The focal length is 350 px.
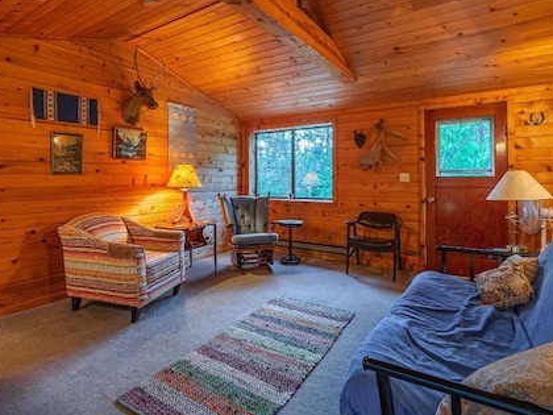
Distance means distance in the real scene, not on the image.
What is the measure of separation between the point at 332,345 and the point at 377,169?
109 inches

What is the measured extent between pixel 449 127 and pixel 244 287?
3.08m

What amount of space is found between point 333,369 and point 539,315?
3.65 ft

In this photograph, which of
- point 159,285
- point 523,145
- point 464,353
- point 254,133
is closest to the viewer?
point 464,353

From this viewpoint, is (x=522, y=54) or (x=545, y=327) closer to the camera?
(x=545, y=327)

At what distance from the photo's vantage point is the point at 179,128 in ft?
14.8

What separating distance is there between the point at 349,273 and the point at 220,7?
3.26 metres

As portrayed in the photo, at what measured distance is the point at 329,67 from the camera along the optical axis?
3472mm

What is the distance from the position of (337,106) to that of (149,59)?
2549 mm

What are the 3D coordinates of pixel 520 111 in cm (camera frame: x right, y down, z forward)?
(257, -104, 395)

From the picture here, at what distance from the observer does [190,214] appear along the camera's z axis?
4.24 meters

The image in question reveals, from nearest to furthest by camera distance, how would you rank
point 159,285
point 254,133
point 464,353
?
point 464,353, point 159,285, point 254,133

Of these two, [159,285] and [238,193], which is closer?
[159,285]

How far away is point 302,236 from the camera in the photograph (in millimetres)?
5404

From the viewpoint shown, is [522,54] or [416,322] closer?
[416,322]

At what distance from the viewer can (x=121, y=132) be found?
3688 mm

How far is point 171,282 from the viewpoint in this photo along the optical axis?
3.26 metres

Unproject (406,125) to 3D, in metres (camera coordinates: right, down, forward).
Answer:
(1.59, -1.04, 4.50)

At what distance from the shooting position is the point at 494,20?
297cm

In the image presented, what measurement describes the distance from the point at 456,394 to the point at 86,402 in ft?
5.80

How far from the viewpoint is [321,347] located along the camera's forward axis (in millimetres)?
2555

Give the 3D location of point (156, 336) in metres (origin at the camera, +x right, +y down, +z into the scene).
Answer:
(-0.90, 0.94, 2.60)

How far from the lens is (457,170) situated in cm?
436
